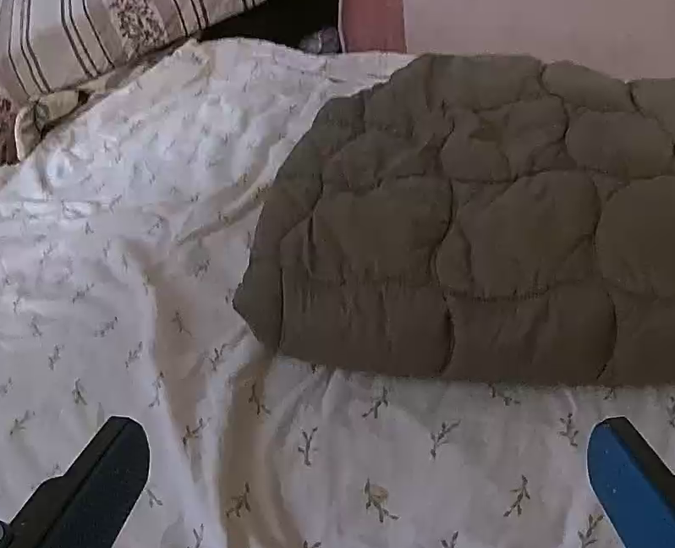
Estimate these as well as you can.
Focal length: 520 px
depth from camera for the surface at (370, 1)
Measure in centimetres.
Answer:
About 72.8 cm from the camera.
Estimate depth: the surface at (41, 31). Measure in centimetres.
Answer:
Its depth is about 66.7 cm.
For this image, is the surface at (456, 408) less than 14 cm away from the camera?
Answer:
no
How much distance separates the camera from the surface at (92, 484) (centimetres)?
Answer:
Close to 8.5 cm.
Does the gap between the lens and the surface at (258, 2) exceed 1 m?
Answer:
no
